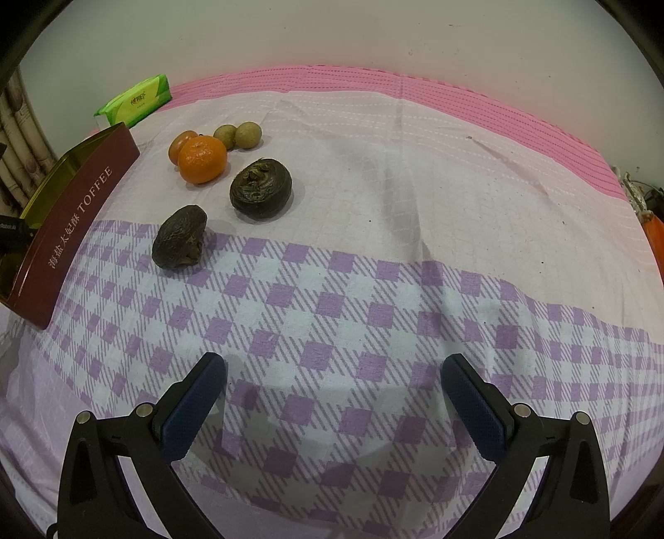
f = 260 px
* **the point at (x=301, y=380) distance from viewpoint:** 11.3 cm.
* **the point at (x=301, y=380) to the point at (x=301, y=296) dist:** 4.4 cm.
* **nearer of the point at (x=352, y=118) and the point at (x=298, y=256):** The point at (x=298, y=256).
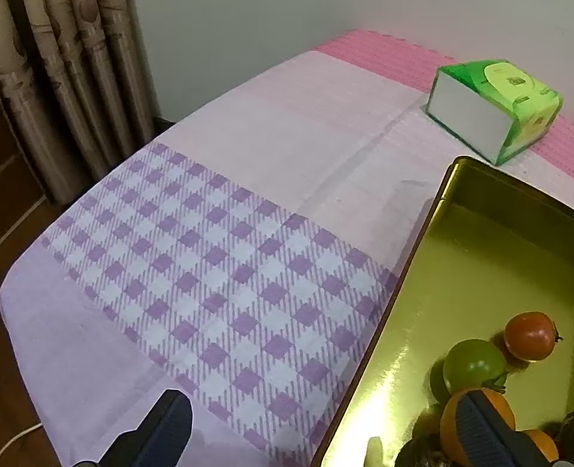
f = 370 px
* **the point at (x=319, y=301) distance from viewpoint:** 22.3 cm.
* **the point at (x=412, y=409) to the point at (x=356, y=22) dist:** 57.5 cm.
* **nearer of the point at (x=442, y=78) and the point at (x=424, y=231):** The point at (x=424, y=231).
